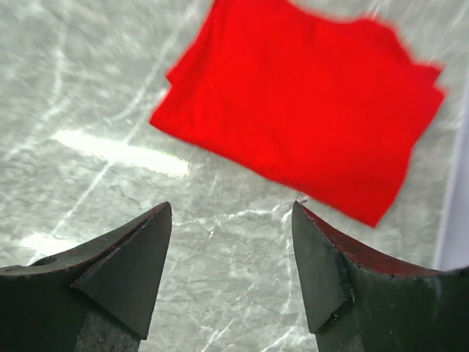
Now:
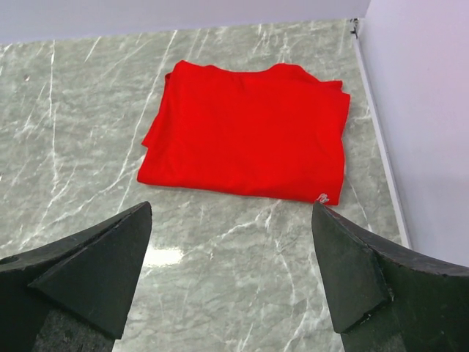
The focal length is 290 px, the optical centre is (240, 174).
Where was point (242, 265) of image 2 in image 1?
[242, 256]
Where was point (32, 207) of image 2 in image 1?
[26, 113]
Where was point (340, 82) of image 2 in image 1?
[439, 69]
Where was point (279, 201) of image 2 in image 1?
[307, 197]
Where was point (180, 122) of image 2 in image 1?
[219, 61]
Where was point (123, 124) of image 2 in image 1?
[149, 40]
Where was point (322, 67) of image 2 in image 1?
[422, 39]
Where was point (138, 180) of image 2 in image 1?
[151, 122]
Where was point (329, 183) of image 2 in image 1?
[375, 198]
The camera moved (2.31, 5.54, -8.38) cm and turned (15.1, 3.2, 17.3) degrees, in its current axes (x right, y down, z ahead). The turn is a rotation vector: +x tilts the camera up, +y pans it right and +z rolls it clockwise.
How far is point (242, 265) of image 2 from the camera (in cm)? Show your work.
In image 1: (242, 256)
Lens distortion: small
Corrected for the turn = (242, 256) rotated by (-15.1, -3.2, -17.3) degrees = (265, 344)
Parallax in y = 344 - 265 = 79 px
Pixels from centre = 344 - 174 = 170 px
Depth = (focal length · move down - pixels from centre · move ahead) / parallax = (290 · 5.54 - 170 · (-8.38)) / 79 = (1606.6 - (-1424.6)) / 79 = 3031.2 / 79 = 38.4 cm
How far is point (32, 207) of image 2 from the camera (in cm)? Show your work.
In image 1: (26, 113)
Lens distortion: small
Corrected for the turn = (26, 113) rotated by (-15.1, -3.2, -17.3) degrees = (1, 260)
Parallax in y = 260 - 207 = 53 px
Pixels from centre = 260 - 174 = 86 px
Depth = (focal length · move down - pixels from centre · move ahead) / parallax = (290 · 5.54 - 86 · (-8.38)) / 53 = (1606.6 - (-720.68)) / 53 = 2327.28 / 53 = 43.9 cm
